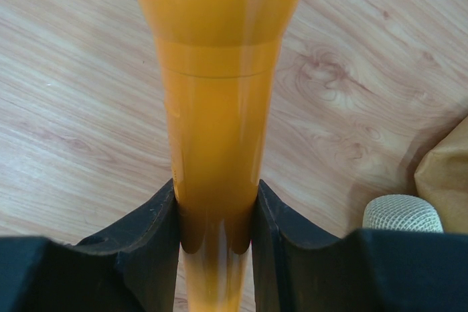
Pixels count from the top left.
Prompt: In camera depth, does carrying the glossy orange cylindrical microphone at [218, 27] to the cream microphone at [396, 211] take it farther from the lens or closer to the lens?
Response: farther

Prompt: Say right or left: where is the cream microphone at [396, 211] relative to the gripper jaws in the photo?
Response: right

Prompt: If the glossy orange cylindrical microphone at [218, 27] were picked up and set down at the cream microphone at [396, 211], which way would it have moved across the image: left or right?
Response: right

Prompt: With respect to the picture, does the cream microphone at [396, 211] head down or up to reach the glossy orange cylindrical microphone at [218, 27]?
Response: up

